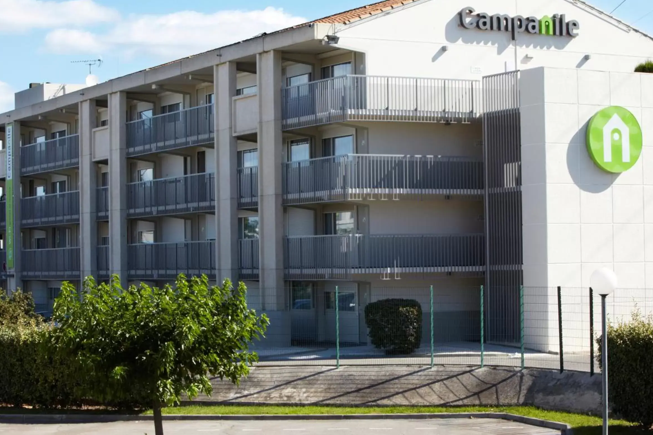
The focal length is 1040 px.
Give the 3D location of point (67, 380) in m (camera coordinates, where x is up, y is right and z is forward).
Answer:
(-4.13, -6.57, 26.53)

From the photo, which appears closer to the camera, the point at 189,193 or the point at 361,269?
the point at 361,269

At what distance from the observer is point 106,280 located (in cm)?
4540

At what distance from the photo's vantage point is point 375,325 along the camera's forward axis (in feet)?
98.2

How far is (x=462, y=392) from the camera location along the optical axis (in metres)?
25.2

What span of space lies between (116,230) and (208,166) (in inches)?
223

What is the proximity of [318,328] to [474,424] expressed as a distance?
12.7 metres

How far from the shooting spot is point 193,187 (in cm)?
4017

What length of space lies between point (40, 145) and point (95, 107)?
617cm

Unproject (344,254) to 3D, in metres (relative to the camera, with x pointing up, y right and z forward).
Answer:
(-1.17, 0.56, 33.09)

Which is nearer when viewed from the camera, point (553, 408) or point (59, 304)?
point (59, 304)

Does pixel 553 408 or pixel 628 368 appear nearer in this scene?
pixel 628 368

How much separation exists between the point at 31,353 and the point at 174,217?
16.2 meters

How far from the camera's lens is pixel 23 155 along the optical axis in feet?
173

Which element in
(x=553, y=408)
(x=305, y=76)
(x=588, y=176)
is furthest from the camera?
(x=305, y=76)

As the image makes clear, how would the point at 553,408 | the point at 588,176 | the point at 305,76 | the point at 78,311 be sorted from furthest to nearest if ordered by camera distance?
1. the point at 305,76
2. the point at 588,176
3. the point at 553,408
4. the point at 78,311

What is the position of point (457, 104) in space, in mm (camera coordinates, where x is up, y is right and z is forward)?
(3662, 4240, 33650)

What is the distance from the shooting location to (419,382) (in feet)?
84.5

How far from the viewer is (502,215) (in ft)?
105

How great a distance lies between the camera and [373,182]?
32823 millimetres

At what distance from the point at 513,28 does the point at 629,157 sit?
7.25 meters

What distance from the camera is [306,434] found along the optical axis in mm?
22130

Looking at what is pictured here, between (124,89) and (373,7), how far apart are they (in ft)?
40.4
